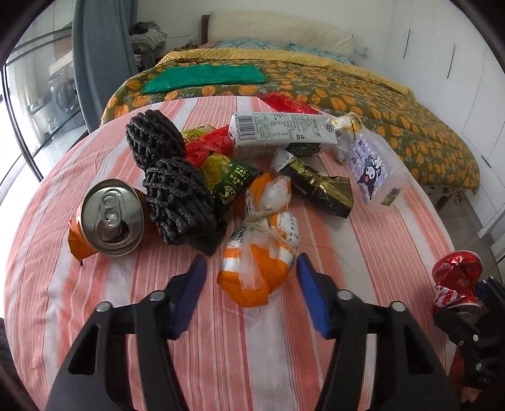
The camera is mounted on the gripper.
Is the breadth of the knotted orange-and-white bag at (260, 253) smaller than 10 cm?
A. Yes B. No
A. Yes
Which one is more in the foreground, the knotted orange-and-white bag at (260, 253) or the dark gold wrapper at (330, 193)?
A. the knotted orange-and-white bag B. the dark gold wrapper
A. the knotted orange-and-white bag
